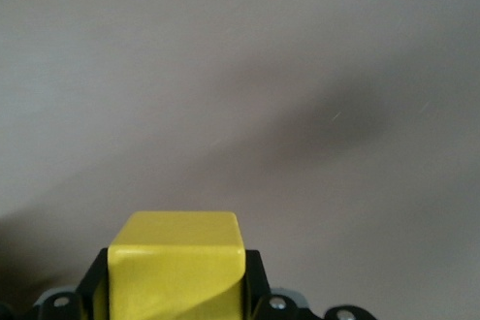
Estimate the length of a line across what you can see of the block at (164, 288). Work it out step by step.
Physical size ≈ 4.8 cm
Opposite edges: (110, 288), (240, 288)
Size in the image = 240 - 110 = 130 px
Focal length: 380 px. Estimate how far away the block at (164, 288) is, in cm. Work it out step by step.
Distance = focal length * physical size / size in the image = 380 * 4.8 / 130 = 14.0 cm
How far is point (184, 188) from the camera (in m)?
0.412
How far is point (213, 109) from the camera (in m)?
0.394
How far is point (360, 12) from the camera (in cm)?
37.6
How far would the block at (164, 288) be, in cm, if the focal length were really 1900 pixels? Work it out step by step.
Distance = focal length * physical size / size in the image = 1900 * 4.8 / 130 = 70.2 cm
